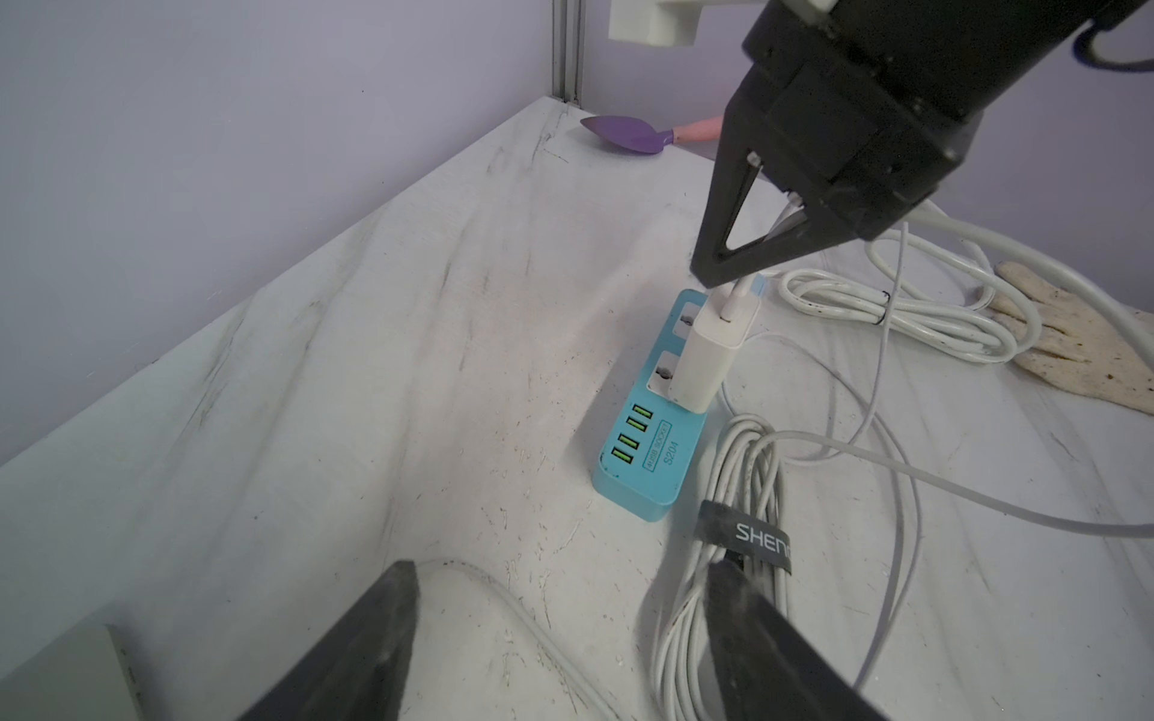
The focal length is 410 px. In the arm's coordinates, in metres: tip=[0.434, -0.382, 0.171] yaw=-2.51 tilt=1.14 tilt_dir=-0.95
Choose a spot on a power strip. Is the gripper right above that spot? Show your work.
Power strip: pixel (647, 452)
Spot straight below the gripper: (568, 646)
Gap right in the image ≈ 0.047 m
Gap up in the image ≈ 0.088 m
Image right, in the arm's axes = (cos(yaw), sin(yaw)) = (cos(-2.51), sin(-2.51)) = (-0.807, -0.590)
Image up, in the arm's axes = (-sin(yaw), cos(yaw)) = (0.590, -0.807)
Move = gap right × image right + gap up × image up = 0.047 × (-0.807, -0.590) + 0.088 × (0.590, -0.807) = (0.014, -0.099) m
New position = tip + move = (0.434, -0.382) + (0.014, -0.099) = (0.448, -0.481) m
Length of the move = √(0.014² + (-0.099)²) = 0.100 m
Lined up (within 0.02 m)? 0.100 ≥ 0.02, so no
